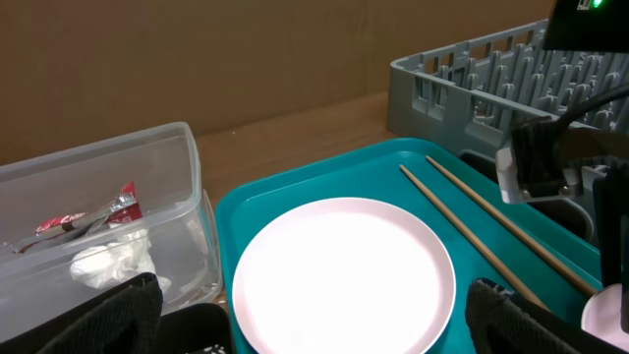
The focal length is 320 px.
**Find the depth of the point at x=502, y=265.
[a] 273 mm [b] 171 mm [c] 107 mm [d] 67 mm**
[a] 273 mm

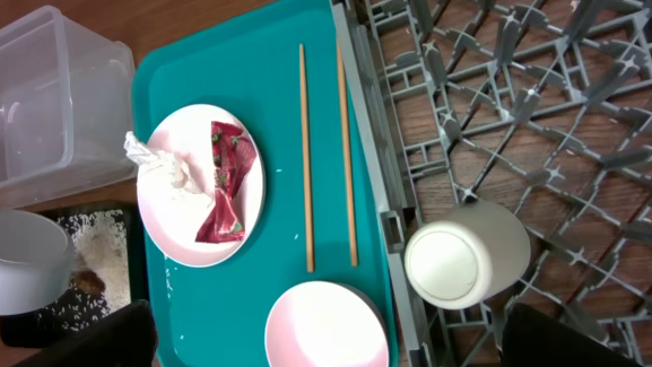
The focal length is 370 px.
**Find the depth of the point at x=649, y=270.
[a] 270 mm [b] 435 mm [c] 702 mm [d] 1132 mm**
[a] 270 mm

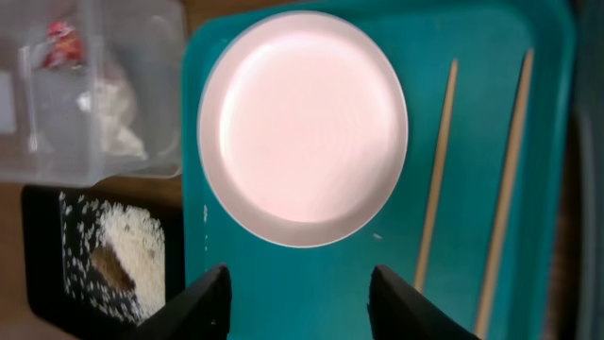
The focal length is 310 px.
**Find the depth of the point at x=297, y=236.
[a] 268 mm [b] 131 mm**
[a] 268 mm

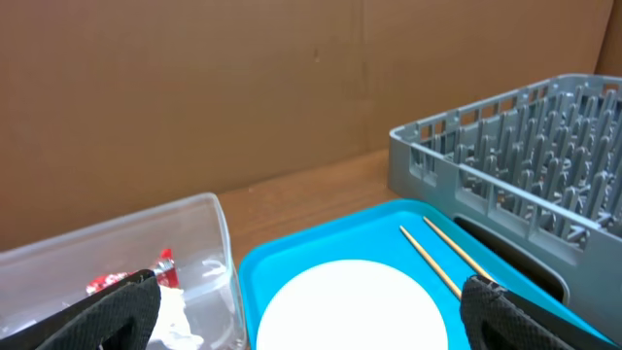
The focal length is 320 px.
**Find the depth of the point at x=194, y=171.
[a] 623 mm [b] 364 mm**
[a] 623 mm

